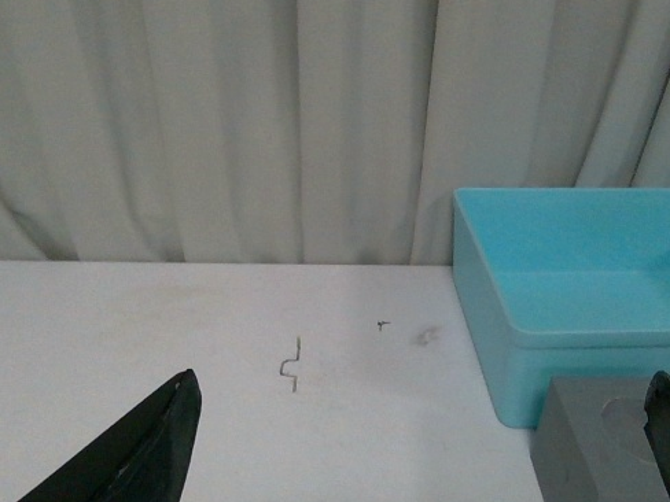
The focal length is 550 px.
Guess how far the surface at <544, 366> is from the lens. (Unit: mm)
The camera is 367 mm from the surface at <544, 366>.

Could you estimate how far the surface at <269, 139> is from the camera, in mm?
I'd estimate 535 mm.

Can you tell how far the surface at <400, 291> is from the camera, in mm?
About 571 mm from the camera.

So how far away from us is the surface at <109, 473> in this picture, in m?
It's about 0.073 m away.

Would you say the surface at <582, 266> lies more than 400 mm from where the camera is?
yes

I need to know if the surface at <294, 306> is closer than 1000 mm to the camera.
yes

